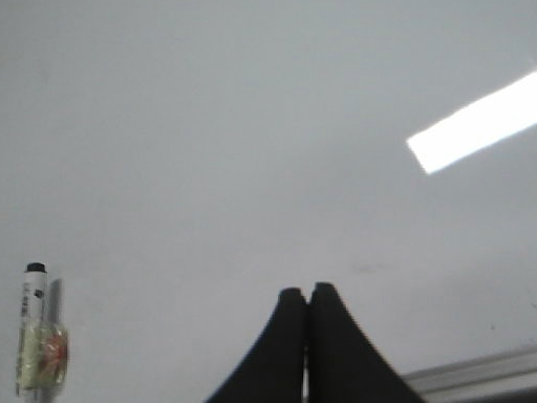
[request] Say whether the marker is left of the gripper. Answer yes or no.
[reply] Yes
[request] How far in front of the tool tip does the marker sit along the gripper's pointing direction, ignoring sideways offset? (in m)
[reply] 0.245
